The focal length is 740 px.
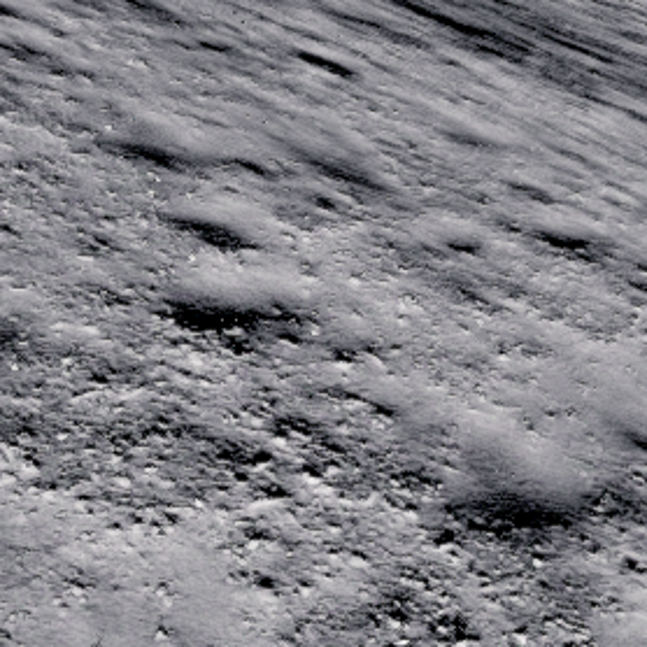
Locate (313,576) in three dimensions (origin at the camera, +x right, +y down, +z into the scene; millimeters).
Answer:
(-42, 1180, 3383)

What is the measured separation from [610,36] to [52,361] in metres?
17.7

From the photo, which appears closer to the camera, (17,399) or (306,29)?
(17,399)

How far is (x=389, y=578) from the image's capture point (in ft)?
11.4

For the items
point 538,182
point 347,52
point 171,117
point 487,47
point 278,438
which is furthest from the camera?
point 487,47

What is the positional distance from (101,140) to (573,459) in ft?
14.4

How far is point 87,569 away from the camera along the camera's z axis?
3121 millimetres

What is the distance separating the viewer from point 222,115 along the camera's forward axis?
736cm

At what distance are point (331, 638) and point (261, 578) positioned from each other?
16.3 inches

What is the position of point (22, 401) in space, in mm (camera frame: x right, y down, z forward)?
(-1482, 402, 3783)

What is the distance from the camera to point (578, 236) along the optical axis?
758 centimetres

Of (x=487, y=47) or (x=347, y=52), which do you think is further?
(x=487, y=47)

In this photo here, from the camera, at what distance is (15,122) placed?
608cm

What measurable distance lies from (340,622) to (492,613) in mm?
786

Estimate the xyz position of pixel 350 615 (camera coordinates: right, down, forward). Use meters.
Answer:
(0.13, 1.32, 3.26)

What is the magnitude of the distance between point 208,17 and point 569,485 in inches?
301

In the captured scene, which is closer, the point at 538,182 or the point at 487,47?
the point at 538,182

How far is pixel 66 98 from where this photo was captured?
6.67 m

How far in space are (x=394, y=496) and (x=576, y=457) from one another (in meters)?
1.43

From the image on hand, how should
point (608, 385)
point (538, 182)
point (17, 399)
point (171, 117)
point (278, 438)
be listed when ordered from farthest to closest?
point (538, 182) > point (171, 117) > point (608, 385) > point (278, 438) > point (17, 399)

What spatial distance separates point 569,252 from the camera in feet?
23.6

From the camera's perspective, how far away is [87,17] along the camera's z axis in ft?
27.6

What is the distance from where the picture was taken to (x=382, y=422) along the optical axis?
14.4 feet
